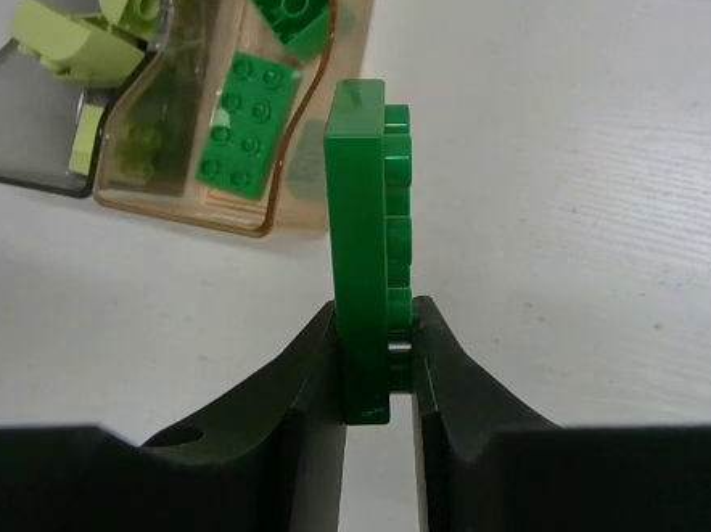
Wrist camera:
the green plate at (364,241) distance to camera: 0.108 meters
the green plate at (364,241) to pixel (533,211) straight line: 0.169 meters
nearer of pixel (147,320) and pixel (356,126): Pixel (356,126)
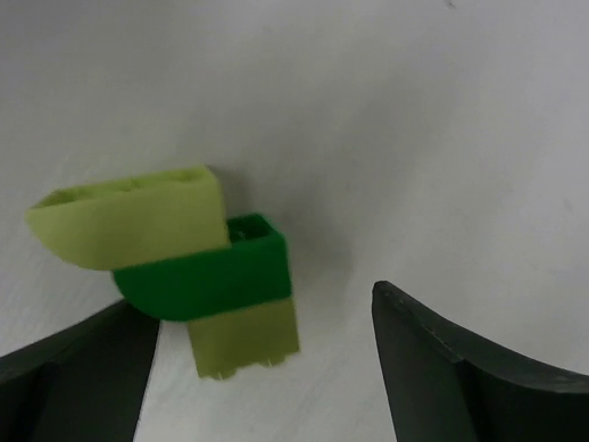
pixel (32,243) distance to camera: 0.137 meters
pixel (248,59) to the white table at (426,98) straight line: 0.066 meters
nearer of pixel (525,348) and the white table at (426,98): The white table at (426,98)
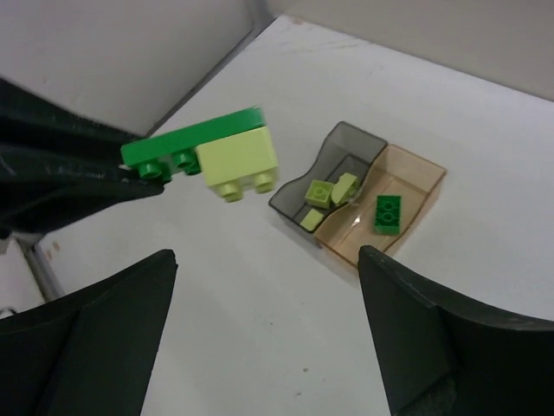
the green brick at (387,214) distance to camera: 0.437 meters
pixel (176,324) to pixel (378,183) straight line: 0.348 meters
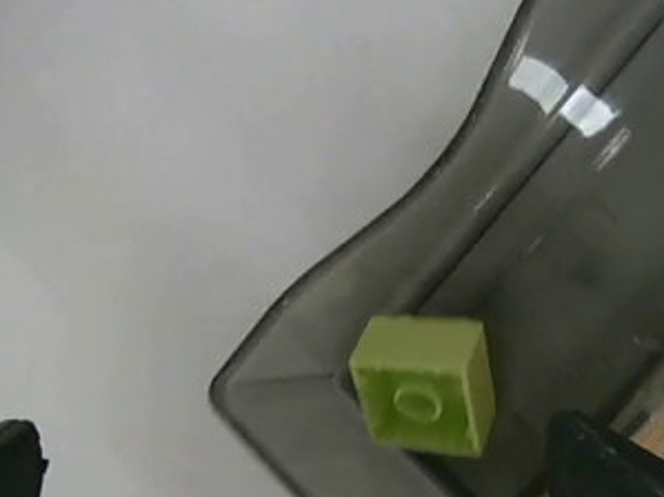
the grey box at (296,431) distance to camera: 0.222 meters
the grey box at (296,431) to pixel (198,96) straight line: 0.130 meters
